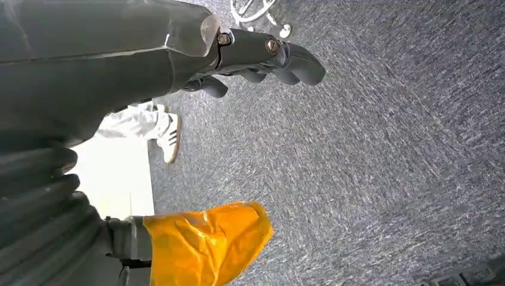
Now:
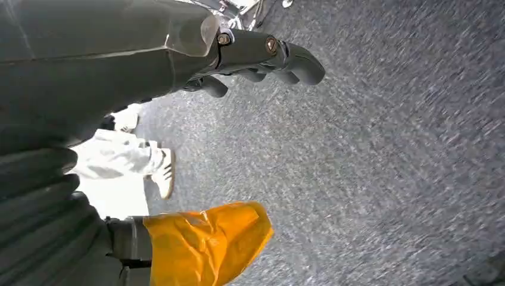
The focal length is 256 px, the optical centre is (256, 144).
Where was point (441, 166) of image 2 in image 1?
[456, 165]
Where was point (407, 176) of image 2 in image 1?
[418, 170]
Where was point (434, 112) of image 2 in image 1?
[458, 108]
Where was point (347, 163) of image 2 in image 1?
[358, 150]
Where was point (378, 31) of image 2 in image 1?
[413, 15]
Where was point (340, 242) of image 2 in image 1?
[340, 226]
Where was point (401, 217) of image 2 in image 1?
[405, 210]
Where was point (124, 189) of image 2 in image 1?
[128, 150]
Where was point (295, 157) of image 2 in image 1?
[304, 138]
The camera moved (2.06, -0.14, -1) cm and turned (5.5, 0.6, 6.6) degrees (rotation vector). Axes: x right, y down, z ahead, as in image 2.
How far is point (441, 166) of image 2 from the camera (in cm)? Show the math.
Match in image 1: (456, 165)
Lens distortion: small
With the camera's turn undone = (456, 165) rotated by (-5.5, -0.6, -6.6) degrees = (456, 167)
Disparity in x = 456 − 441 = 15 px
Pixels from centre = 456 − 256 = 200 px
Depth = (focal length × move right − pixels from centre × move ahead) / disparity = (256 × 2.06 − 200 × (-1)) / 15 = (527.36 − (-200)) / 15 = 727.36 / 15 = 48.5 cm
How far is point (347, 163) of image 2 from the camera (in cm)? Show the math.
Match in image 1: (358, 150)
Lens distortion: small
With the camera's turn undone = (358, 150) rotated by (-5.5, -0.6, -6.6) degrees = (357, 163)
Disparity in x = 357 − 347 = 10 px
Pixels from centre = 357 − 256 = 101 px
Depth = (focal length × move right − pixels from centre × move ahead) / disparity = (256 × 2.06 − 101 × (-1)) / 10 = (527.36 − (-101)) / 10 = 628.36 / 10 = 62.8 cm
